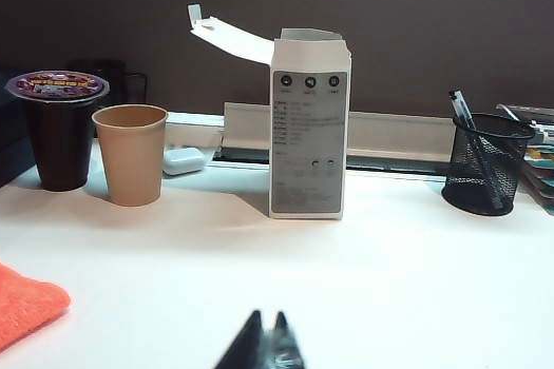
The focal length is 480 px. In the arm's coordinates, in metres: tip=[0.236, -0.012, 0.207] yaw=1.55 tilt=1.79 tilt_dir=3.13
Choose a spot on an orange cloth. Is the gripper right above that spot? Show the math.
Orange cloth: at (11, 304)
Where the gripper would land: below the image
Error right in the image ~ -0.199 m
Error up in the image ~ 0.209 m
Image right, in the arm's axes = (cos(yaw), sin(yaw)) = (cos(1.55), sin(1.55)) = (0.021, 1.000)
Image up, in the arm's axes = (-sin(yaw), cos(yaw)) = (-1.000, 0.021)
Move = error right * image right + error up * image up = -0.199 * (0.021, 1.000) + 0.209 * (-1.000, 0.021) = (-0.213, -0.195) m
Target = tip + move = (0.236, -0.012) + (-0.213, -0.195) = (0.023, -0.207) m
Length of the move = sqrt((-0.213)**2 + (-0.195)**2) = 0.289 m
Lined up (within 0.02 m)? 0.289 >= 0.02, so no
